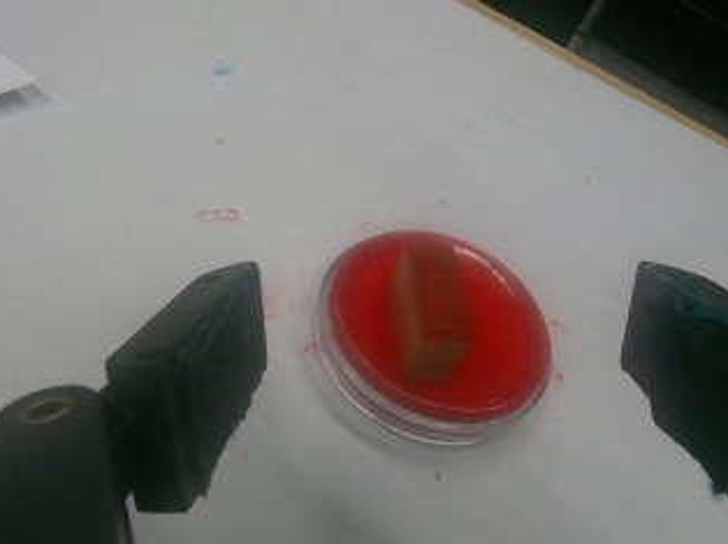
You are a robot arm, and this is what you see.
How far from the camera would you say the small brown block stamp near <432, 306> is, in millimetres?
137 mm
